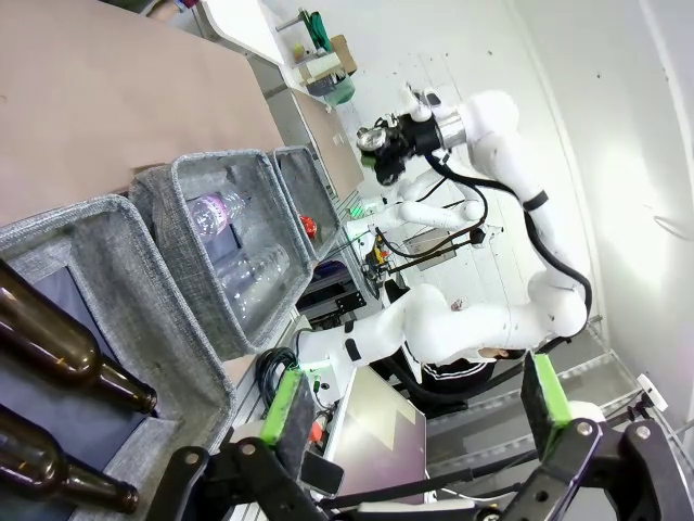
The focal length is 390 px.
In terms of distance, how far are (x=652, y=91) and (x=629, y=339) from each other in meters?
1.667

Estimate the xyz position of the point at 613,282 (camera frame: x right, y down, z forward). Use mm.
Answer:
(1940, 120, 2411)

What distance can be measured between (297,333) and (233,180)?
52.3 cm

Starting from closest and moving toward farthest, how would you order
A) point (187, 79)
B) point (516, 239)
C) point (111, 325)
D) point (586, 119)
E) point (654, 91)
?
point (111, 325)
point (187, 79)
point (654, 91)
point (586, 119)
point (516, 239)

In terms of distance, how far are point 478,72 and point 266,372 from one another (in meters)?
3.058

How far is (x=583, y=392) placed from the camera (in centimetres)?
224.9

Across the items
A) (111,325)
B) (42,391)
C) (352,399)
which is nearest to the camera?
(42,391)

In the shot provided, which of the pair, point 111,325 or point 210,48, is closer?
point 111,325

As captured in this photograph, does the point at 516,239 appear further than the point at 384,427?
Yes

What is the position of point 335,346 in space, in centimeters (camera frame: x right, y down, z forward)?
(-2.8, 19.2, 92.8)

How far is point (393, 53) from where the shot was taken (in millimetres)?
2933

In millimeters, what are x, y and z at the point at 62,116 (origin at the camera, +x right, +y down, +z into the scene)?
(-307, -161, 322)

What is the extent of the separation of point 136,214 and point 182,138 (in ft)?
1.064

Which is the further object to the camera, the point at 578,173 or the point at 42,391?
the point at 578,173

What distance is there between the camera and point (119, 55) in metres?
0.439

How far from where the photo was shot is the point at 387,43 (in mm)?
2919

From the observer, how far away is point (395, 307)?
0.945 m

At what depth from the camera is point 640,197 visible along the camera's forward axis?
191.3 cm

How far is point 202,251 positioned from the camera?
0.350 m

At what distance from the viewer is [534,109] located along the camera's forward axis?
112.64 inches

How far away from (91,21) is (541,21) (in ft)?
10.738

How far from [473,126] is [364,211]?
4.642 feet

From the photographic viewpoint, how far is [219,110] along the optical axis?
719 millimetres
